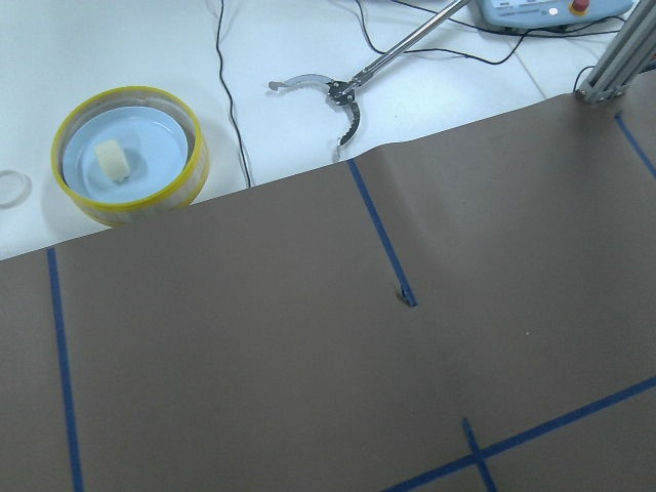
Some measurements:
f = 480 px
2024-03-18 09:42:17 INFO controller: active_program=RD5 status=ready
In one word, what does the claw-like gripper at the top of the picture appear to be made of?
Metal
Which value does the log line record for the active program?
The log line records the active program as RD5.
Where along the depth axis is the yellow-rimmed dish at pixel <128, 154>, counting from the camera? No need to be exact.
62 cm
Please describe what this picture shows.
The picture shows a brown surface marked with strips of tape beside a white area holding a round container, some cables and a metal arm with a claw-like end.
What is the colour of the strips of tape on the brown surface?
The strips of tape are blue.
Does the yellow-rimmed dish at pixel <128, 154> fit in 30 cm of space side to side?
yep
